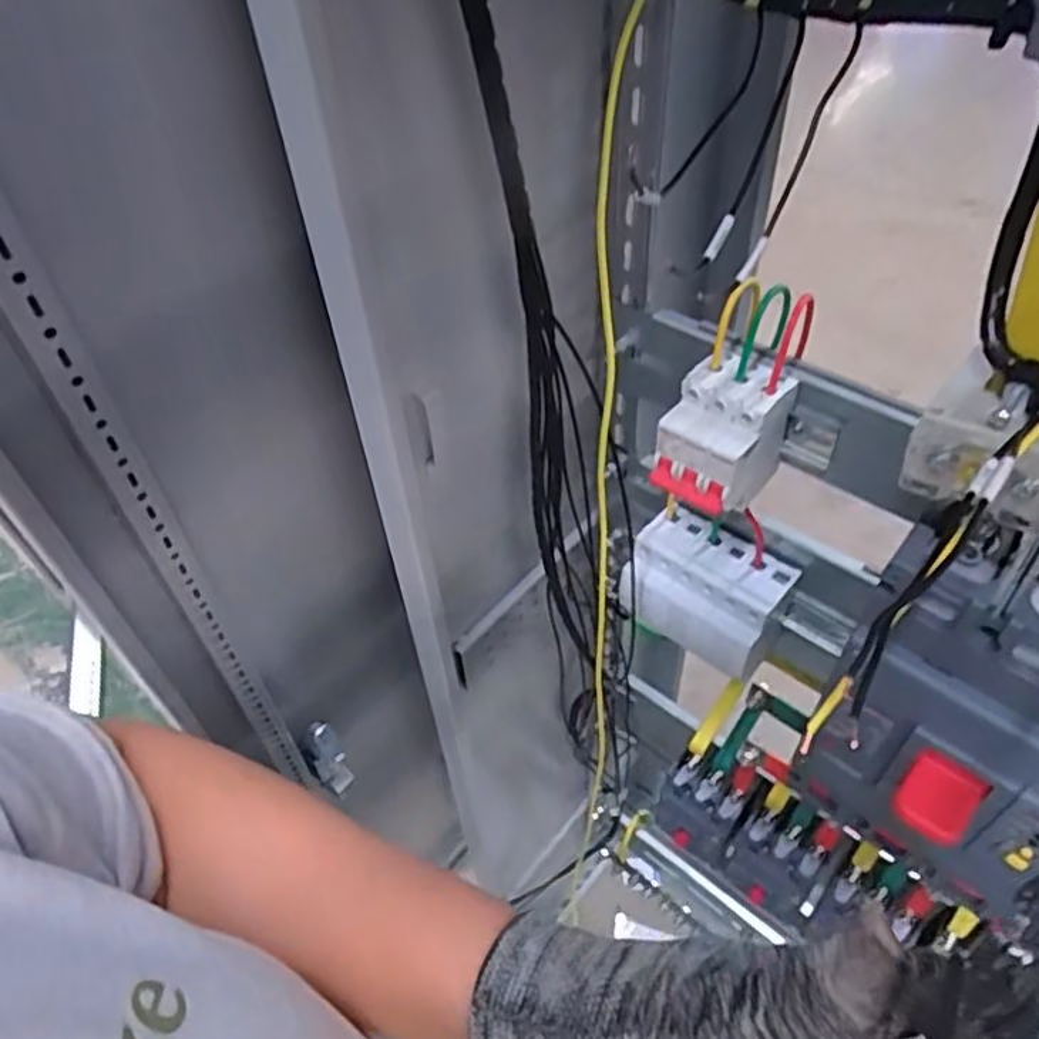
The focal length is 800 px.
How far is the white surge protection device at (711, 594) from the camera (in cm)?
59.8
